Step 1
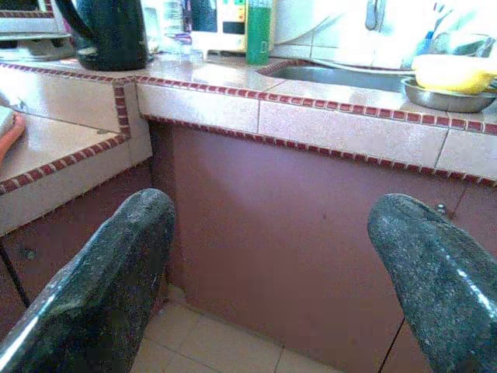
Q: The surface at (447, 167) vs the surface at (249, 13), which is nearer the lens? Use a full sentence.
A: Of the two, the surface at (447, 167) and the surface at (249, 13), the one nearest the camera is the surface at (447, 167).
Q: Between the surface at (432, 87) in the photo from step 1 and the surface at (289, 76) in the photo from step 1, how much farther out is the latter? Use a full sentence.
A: How much farther the surface at (289, 76) in the photo from step 1 is than the surface at (432, 87) in the photo from step 1 from the camera: 17.2 inches.
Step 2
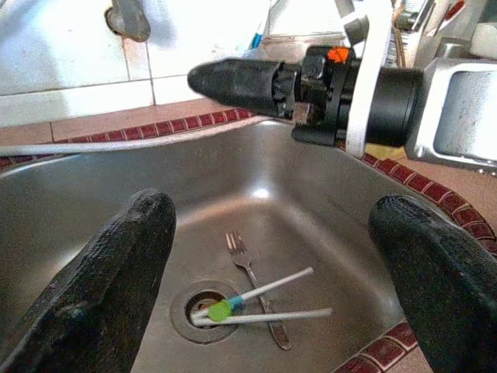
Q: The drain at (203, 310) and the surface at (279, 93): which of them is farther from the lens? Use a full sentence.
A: Looking at the drain at (203, 310) and the surface at (279, 93), the one further back is the drain at (203, 310).
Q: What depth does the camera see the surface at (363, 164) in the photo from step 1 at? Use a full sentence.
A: The surface at (363, 164) in the photo from step 1 appears at a camera distance of 21.3 inches.
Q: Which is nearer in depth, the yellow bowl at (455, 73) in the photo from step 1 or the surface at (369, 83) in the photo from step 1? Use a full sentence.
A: Of the surface at (369, 83) in the photo from step 1 and the yellow bowl at (455, 73) in the photo from step 1, the one nearer the lens is the yellow bowl at (455, 73) in the photo from step 1.
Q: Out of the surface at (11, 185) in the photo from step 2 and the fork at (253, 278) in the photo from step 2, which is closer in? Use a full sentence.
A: Out of the surface at (11, 185) in the photo from step 2 and the fork at (253, 278) in the photo from step 2, closest to the camera is the surface at (11, 185) in the photo from step 2.
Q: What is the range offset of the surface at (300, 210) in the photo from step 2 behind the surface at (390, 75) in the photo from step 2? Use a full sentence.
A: The range offset of the surface at (300, 210) in the photo from step 2 beyond the surface at (390, 75) in the photo from step 2 is 11.6 inches.
